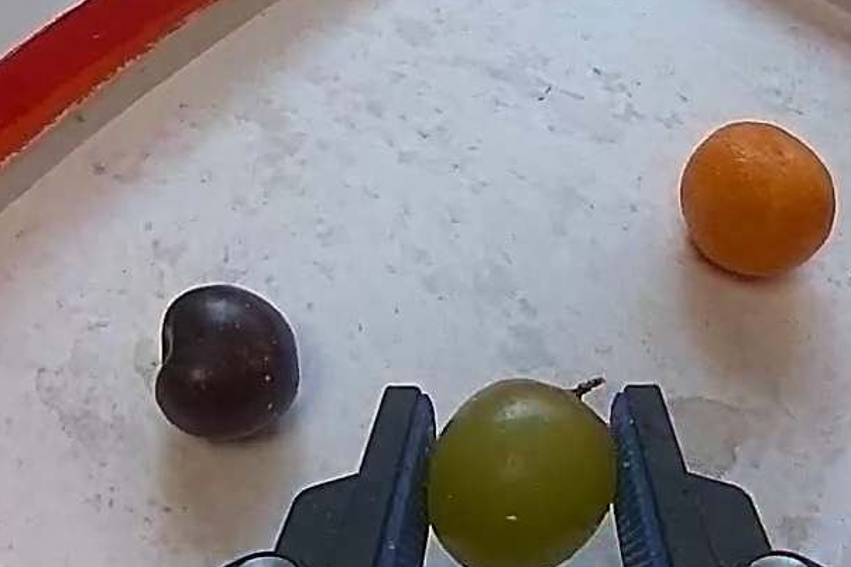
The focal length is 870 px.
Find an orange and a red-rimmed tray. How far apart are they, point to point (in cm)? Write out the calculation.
Orange: pixel (757, 198), depth: about 18.0 cm
Red-rimmed tray: pixel (112, 54), depth: about 18.9 cm
Offset in the image plane: about 15.1 cm
Depth offset = 18.9 - 18.0 = 0.9 cm
Distance = sqrt(offset in the image plane^2 + depth offset^2) = sqrt(15.1^2 + 0.9^2) = 15.1 cm
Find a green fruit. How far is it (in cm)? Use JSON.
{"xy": [521, 480], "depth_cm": 10.5}
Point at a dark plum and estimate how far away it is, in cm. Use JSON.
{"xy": [227, 364], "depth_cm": 14.2}
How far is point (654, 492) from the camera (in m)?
0.093
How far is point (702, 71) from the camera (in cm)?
24.0
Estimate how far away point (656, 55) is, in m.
0.240
